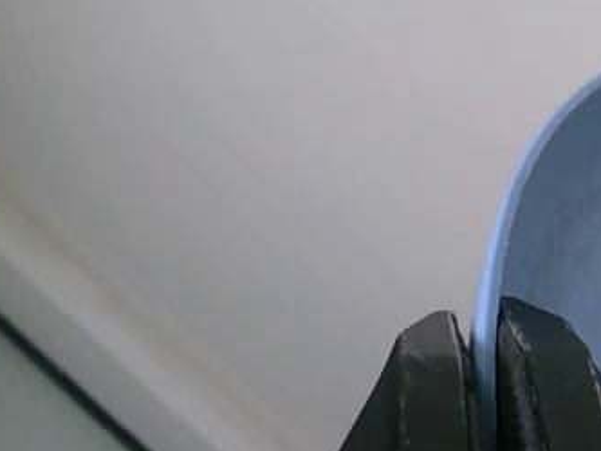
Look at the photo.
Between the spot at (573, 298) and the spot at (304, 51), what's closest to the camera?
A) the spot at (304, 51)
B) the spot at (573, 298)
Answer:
B)
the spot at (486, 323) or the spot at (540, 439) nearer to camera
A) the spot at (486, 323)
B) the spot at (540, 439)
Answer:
B)
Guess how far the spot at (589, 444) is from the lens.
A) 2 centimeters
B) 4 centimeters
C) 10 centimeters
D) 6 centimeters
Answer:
D)
